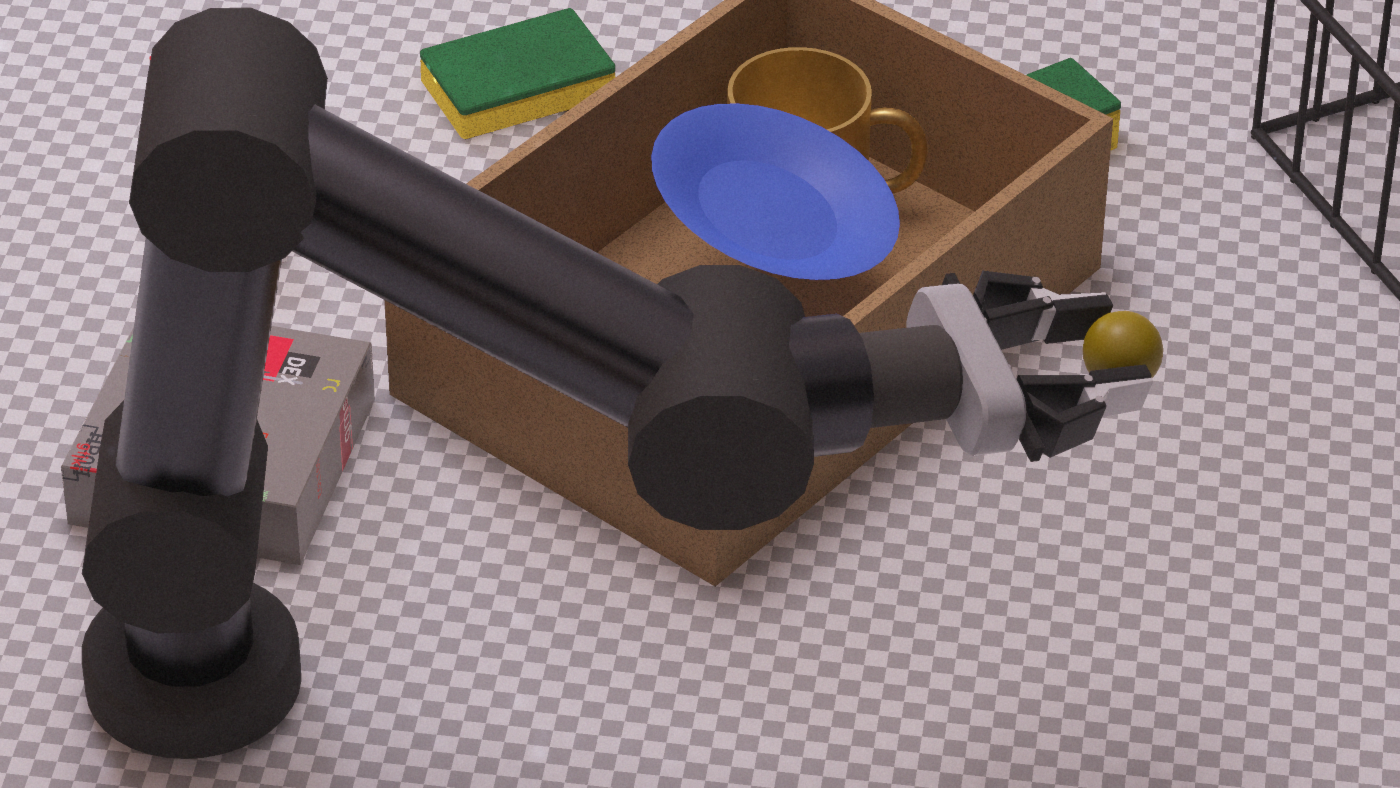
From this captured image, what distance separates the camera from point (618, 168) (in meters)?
2.78

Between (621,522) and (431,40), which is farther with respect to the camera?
(431,40)

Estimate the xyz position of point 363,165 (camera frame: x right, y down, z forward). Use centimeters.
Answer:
(-16.9, -11.5, 222.7)

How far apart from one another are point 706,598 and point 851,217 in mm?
275

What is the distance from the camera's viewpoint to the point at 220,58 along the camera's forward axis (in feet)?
7.32

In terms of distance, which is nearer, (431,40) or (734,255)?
(734,255)

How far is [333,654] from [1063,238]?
539 mm

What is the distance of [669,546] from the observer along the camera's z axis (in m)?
2.59

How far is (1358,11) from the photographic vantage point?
300.3 cm

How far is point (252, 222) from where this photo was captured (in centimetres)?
222.6

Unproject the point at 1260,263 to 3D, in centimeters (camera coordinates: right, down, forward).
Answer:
(35.5, -8.3, 280.4)

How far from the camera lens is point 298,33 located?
2271 millimetres

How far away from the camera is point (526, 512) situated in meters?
2.63

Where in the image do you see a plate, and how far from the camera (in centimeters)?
(775,191), 270.5 centimeters

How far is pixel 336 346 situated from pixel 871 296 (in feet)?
1.08

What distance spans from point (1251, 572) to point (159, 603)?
64.6 centimetres

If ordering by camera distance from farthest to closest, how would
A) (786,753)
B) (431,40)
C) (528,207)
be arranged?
1. (431,40)
2. (528,207)
3. (786,753)

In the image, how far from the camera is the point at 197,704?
2.46 meters
